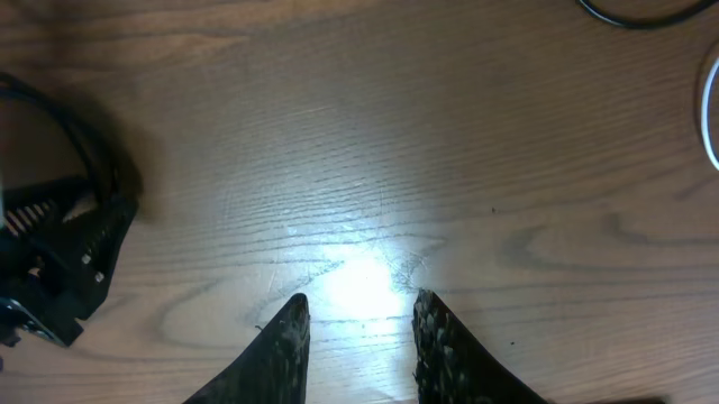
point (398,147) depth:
27.2 cm.
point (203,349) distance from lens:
34.3 cm.
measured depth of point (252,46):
25.2 cm.
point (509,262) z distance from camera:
30.1 cm.
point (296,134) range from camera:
27.2 cm.
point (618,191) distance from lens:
27.8 cm.
